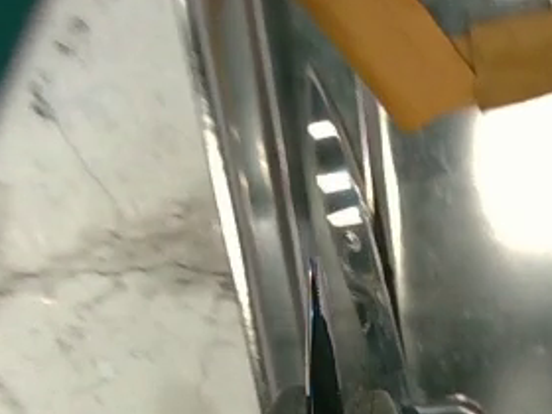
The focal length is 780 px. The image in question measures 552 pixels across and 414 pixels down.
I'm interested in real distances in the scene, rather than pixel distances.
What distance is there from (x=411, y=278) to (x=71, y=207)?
0.10 metres

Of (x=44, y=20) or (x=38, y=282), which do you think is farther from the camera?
(x=38, y=282)

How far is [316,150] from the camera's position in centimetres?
21.5

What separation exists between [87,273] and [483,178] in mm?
120

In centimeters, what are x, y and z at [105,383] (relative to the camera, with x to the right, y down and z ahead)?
(-5.5, 5.7, 25.4)

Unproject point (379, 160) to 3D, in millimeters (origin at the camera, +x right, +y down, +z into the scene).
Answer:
(29, -12, 215)

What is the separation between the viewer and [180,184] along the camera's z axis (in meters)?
0.23

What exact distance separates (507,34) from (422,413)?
11.7 cm

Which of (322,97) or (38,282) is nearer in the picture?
(322,97)

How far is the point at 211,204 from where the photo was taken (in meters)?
0.23

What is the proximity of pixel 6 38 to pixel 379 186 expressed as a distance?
10.5 cm

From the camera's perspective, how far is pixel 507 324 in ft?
0.74

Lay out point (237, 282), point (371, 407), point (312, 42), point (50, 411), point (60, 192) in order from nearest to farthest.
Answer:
point (371, 407), point (237, 282), point (312, 42), point (60, 192), point (50, 411)

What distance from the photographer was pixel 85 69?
219 millimetres

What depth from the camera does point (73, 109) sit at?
8.79 inches

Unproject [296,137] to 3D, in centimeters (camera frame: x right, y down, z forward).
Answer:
(0.6, -1.8, 21.5)

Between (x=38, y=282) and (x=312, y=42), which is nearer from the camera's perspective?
(x=312, y=42)

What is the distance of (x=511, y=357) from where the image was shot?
22.9 centimetres

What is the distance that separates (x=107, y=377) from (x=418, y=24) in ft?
0.48

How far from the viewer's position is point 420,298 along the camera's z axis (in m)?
0.23

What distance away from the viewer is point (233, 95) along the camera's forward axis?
17.9 cm

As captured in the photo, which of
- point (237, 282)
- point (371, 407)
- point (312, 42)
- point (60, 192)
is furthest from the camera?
point (60, 192)
